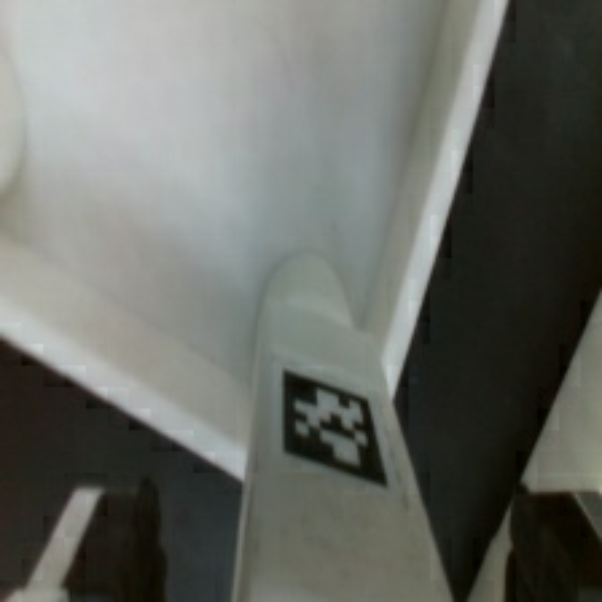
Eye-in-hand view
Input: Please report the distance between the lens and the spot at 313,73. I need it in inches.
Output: Around 5.4 in.
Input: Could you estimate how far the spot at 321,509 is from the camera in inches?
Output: Close to 2.8 in.
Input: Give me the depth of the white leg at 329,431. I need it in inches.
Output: 3.4 in, roughly.
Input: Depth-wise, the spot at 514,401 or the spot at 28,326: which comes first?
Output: The spot at 28,326 is in front.
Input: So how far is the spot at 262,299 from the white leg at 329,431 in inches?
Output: Roughly 2.7 in in a straight line.
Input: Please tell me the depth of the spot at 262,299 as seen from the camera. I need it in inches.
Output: Close to 5.9 in.
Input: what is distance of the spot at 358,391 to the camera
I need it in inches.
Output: Depth: 3.9 in.
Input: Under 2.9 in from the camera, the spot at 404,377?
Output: No.
